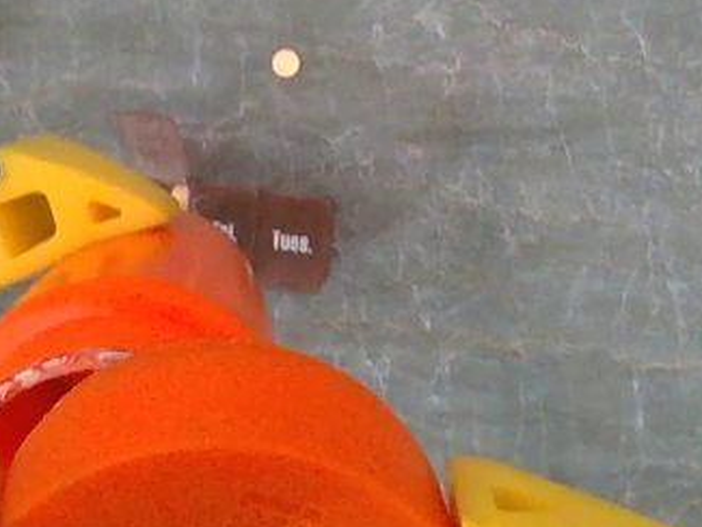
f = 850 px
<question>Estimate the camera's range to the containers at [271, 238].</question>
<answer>33.8 centimetres</answer>
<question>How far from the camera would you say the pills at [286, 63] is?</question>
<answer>34.8 centimetres</answer>
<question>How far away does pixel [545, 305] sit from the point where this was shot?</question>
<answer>35.2 centimetres</answer>
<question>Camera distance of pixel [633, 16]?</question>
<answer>33.1 centimetres</answer>
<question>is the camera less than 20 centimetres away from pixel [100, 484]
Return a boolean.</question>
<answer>true</answer>
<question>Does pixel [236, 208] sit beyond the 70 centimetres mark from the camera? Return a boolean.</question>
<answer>false</answer>
